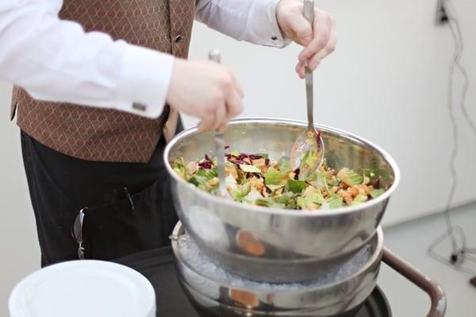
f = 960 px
Would you say the shirt cuff at 143,81 lies more than 10 ft from where the camera is? no
Would you say the metal serving spoon at 220,141 lies more than 9 ft from where the camera is? no
Would you say the bowl rim at 279,210 lies more than 10 ft from where the camera is? no
Would you say the stainless steel mixing bowl at 278,226 lies more than 7 ft from where the camera is? no
Would you say pixel 237,265 lies more than 10 ft from where the camera is? no
Would you say pixel 130,55 lies more than 10 ft from where the camera is? no
